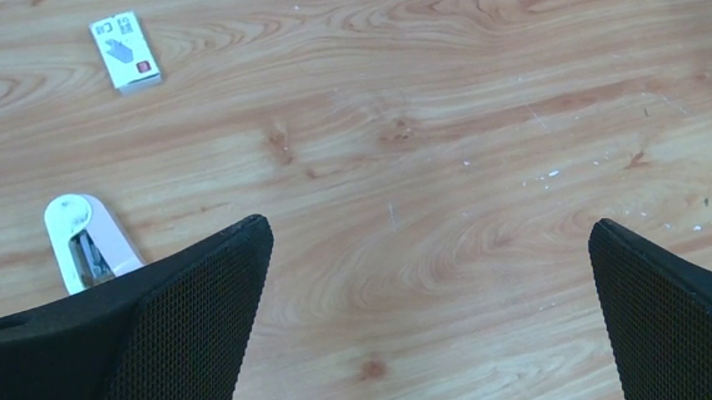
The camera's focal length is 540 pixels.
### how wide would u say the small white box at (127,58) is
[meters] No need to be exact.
0.03 meters

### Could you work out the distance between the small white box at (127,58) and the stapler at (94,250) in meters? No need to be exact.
0.14 meters

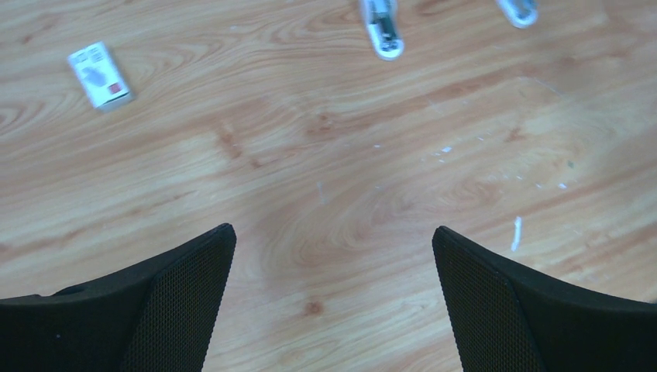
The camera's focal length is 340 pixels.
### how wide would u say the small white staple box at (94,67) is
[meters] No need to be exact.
0.03 meters

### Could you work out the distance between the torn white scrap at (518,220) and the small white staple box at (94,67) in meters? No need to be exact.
0.42 meters

